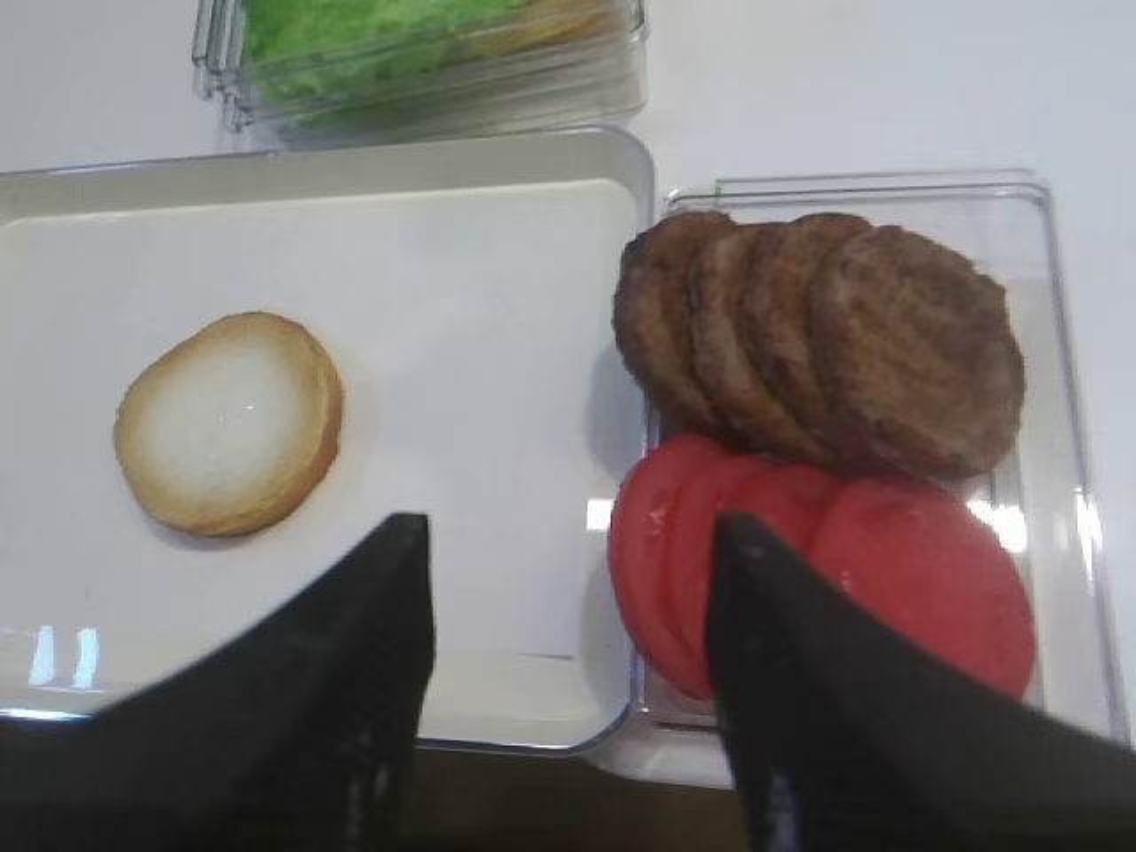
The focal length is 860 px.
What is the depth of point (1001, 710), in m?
0.070
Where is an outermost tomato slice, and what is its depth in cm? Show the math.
Position in the image: (636, 540)
Edges: (656, 670), (670, 440)
Size in the image = sqrt((670 - 656)^2 + (670 - 440)^2) = 230 px
Actual size ≈ 7.1 cm
Distance from the camera = focal length * actual size / size in the image = 860 * 7.1 / 230 = 26.5 cm
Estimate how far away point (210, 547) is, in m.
0.355
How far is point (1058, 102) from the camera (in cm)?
36.8
